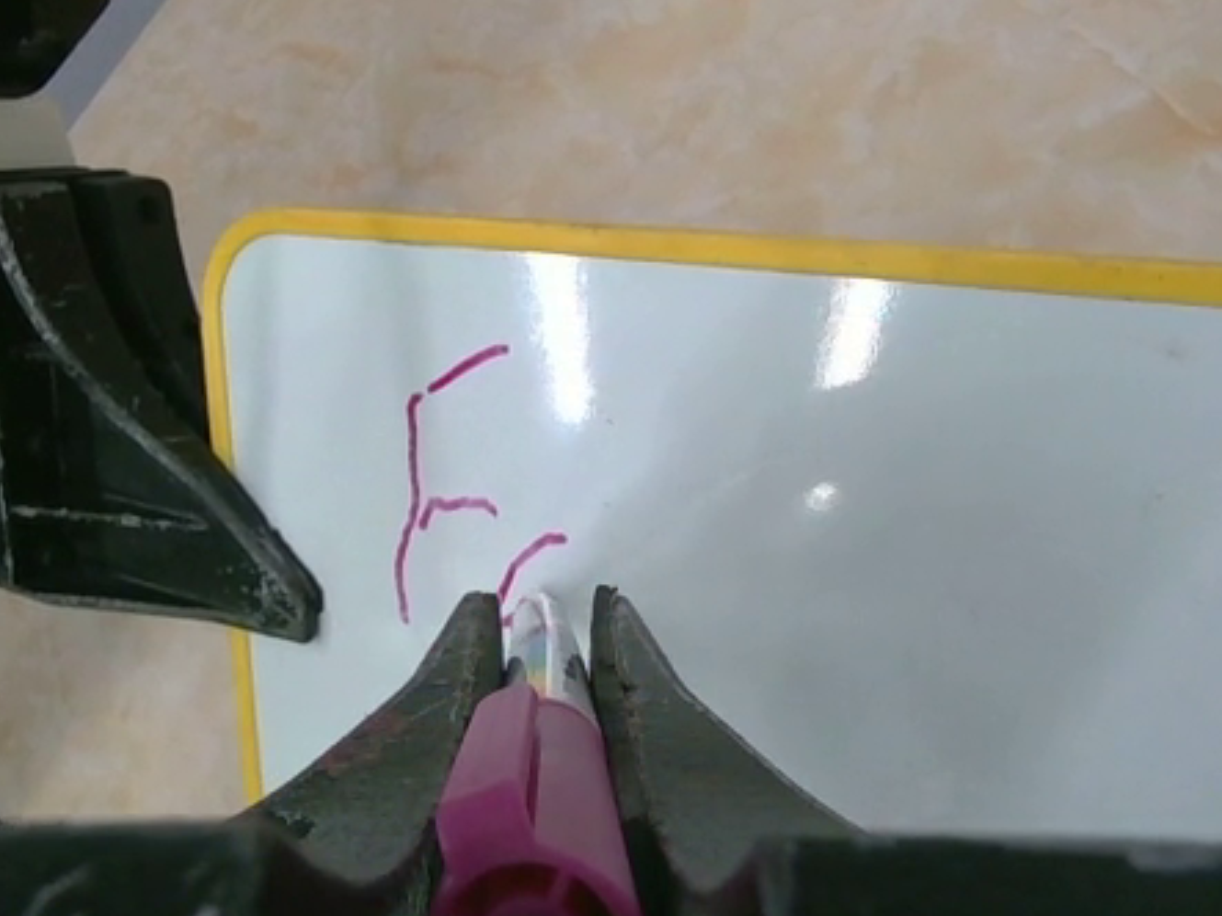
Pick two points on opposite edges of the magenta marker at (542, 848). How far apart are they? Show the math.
Real size ≈ 1.2 cm
Edge pixels: (436, 832), (627, 861)
Apparent size = √((627 - 436)² + (861 - 832)²) = 193 px
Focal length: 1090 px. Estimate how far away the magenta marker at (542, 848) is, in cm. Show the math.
Distance = focal length · real size / apparent size = 1090 · 1.2 / 193 = 6.8 cm
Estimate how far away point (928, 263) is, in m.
0.169
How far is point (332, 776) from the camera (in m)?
0.084
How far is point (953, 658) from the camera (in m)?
0.182
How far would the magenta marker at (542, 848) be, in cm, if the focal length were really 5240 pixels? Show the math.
Distance = focal length · real size / apparent size = 5240 · 1.2 / 193 = 32.6 cm
